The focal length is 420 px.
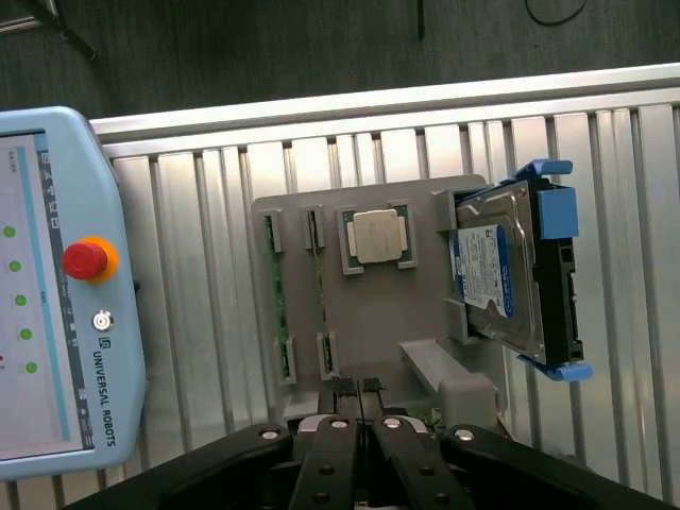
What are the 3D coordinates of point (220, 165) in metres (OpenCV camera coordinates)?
(-0.106, -0.084, 0.372)

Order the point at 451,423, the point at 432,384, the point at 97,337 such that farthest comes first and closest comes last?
the point at 97,337 → the point at 432,384 → the point at 451,423

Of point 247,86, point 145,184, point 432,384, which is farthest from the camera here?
point 247,86

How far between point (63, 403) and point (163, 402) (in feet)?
0.25

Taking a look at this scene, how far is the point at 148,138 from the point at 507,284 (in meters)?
0.32

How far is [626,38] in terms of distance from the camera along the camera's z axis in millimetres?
1254

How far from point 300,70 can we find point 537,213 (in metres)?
1.15

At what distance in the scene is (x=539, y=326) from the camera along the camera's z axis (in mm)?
226

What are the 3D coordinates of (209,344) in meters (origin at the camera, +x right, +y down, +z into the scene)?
(-0.116, 0.076, 0.375)

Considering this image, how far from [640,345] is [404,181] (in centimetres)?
27.0

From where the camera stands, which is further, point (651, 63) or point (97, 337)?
point (651, 63)

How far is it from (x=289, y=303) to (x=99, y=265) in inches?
5.98

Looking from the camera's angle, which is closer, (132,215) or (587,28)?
(132,215)

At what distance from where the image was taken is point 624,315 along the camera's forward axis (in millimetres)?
384

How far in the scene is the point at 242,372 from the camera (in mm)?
376

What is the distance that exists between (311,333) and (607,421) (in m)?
0.29

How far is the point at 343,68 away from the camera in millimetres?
1222

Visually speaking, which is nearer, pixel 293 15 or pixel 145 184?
pixel 145 184

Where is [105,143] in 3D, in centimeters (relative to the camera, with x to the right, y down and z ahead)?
(-20.8, -10.3, 36.9)

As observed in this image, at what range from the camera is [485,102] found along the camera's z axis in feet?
1.25

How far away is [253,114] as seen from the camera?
370mm

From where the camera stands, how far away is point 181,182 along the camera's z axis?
0.37m

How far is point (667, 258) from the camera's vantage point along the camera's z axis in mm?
387
